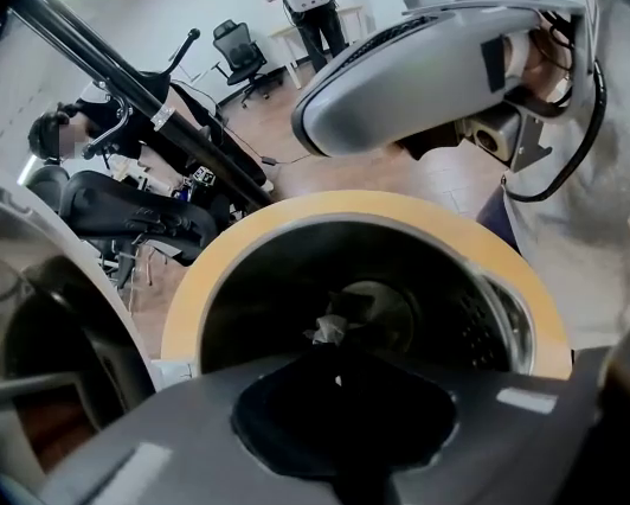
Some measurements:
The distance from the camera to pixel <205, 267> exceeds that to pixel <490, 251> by 9.0 inches.
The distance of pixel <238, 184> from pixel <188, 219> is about 18.5 inches.
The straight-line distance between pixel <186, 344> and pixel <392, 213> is 24.2 inches.
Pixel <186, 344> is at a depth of 16.7 inches.
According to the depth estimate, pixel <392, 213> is 11.5 inches from the camera.
